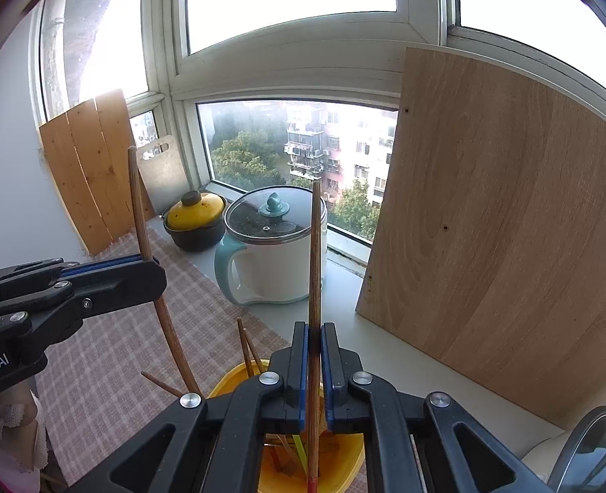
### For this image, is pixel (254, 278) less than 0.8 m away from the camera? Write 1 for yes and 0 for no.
1

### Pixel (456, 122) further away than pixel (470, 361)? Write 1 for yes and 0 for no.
0

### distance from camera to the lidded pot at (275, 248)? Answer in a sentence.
The estimated depth of the lidded pot at (275, 248) from the camera is 0.360 m.

